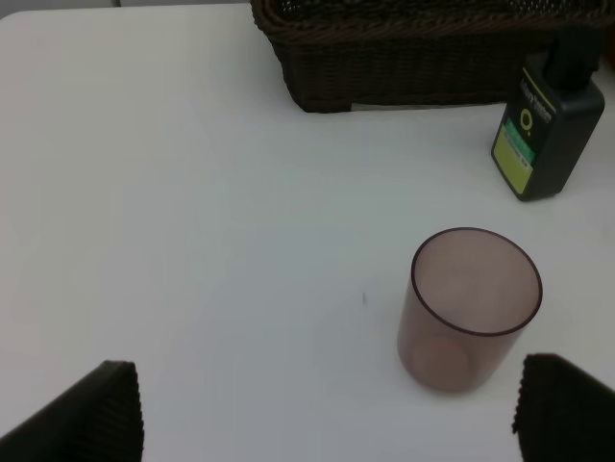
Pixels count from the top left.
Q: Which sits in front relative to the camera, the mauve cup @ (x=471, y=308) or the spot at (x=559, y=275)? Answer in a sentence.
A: Of the two, the mauve cup @ (x=471, y=308) and the spot at (x=559, y=275), the one nearest the camera is the mauve cup @ (x=471, y=308).
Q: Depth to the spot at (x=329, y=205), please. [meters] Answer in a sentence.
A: The spot at (x=329, y=205) sits 0.468m from the camera.
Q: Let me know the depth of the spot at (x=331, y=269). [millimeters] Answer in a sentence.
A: Along the camera's viewing axis, the spot at (x=331, y=269) is 428mm out.
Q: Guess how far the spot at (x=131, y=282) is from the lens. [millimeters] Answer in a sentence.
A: From the viewpoint of this photo, the spot at (x=131, y=282) is 418mm away.
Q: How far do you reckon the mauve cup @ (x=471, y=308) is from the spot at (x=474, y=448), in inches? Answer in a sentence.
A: Going straight from the mauve cup @ (x=471, y=308) to the spot at (x=474, y=448) covers 3.2in.
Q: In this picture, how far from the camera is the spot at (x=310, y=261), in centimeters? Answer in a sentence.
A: Seen from the camera, the spot at (x=310, y=261) lies at a depth of 43.2cm.
